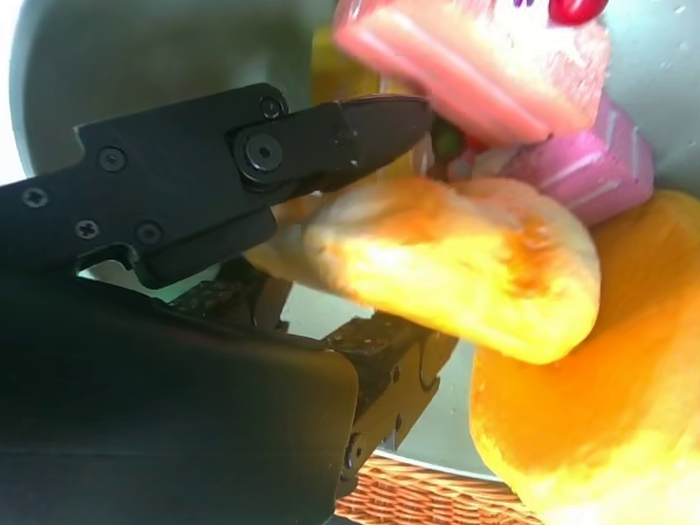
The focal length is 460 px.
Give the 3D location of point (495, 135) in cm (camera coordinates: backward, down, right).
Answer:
(-13.7, -3.9, 4.5)

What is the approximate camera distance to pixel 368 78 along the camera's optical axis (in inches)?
4.94

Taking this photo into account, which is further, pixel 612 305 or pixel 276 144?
pixel 612 305

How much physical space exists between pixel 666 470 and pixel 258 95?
4.75 inches

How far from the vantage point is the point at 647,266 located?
13.0 cm

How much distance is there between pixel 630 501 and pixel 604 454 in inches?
0.45

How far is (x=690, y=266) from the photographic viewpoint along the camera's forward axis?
119 mm

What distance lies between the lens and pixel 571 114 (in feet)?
0.404

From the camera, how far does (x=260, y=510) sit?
0.064m

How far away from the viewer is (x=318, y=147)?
0.276 feet

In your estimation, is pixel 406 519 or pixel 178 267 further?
pixel 406 519

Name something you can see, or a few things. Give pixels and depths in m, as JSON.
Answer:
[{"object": "pink cake", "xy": [486, 63], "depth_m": 0.113}]

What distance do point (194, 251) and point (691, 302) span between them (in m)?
0.119

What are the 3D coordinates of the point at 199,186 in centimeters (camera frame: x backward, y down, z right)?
(-7.5, -1.2, -2.4)

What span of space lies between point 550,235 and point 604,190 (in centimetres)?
4.3

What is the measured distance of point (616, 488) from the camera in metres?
0.109

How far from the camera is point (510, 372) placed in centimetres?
14.6

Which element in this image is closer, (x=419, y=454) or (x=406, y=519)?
(x=419, y=454)
